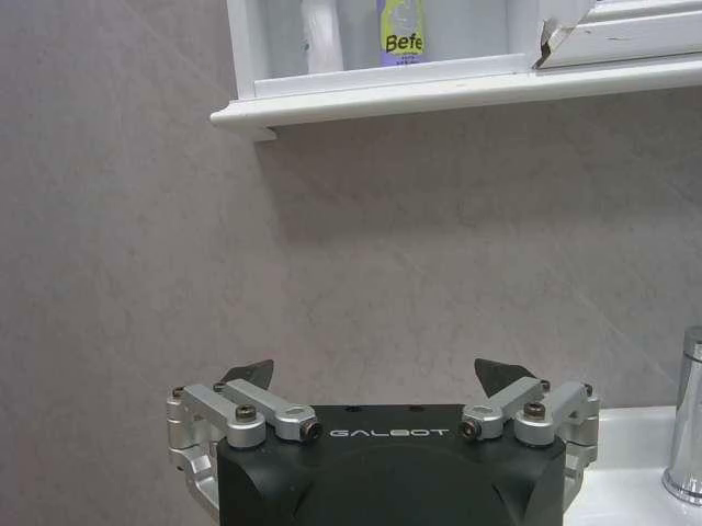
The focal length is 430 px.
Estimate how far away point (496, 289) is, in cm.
53.0
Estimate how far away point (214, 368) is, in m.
0.575
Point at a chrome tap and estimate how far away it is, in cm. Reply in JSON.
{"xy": [687, 438], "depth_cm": 46.8}
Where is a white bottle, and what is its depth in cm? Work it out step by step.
Position in the image: (319, 32)
Edges: (305, 37), (339, 34)
Apparent span = √((339 − 305)² + (37 − 34)²) = 34 px
Real span ≈ 3.4 cm
Depth = focal length × real span / apparent span = 430 × 3.4 / 34 = 43.0 cm
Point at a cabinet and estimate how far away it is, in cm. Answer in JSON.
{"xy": [461, 93], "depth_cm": 38.1}
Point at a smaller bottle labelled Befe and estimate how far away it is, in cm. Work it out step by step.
Position in the image: (404, 32)
Edges: (379, 33), (423, 30)
Apparent span = √((423 − 379)² + (33 − 30)²) = 44 px
Real span ≈ 4.3 cm
Depth = focal length × real span / apparent span = 430 × 4.3 / 44 = 42.0 cm
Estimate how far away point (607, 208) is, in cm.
50.3
